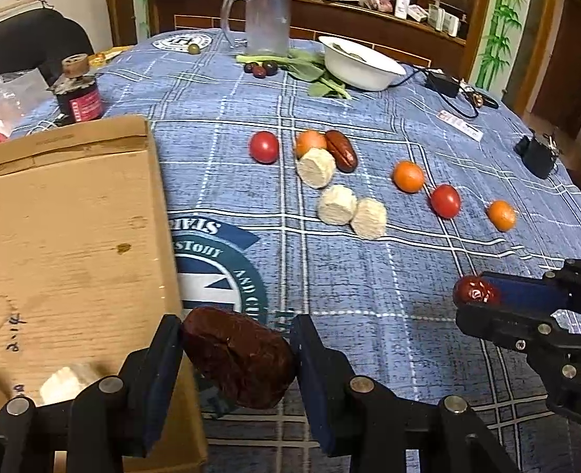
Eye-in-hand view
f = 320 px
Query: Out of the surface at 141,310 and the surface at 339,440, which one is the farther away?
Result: surface at 141,310
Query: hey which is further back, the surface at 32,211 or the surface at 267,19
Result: surface at 267,19
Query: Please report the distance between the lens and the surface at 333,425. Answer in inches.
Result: 2.7
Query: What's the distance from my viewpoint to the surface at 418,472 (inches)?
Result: 5.4
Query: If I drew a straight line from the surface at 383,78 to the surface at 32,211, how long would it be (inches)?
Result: 19.3
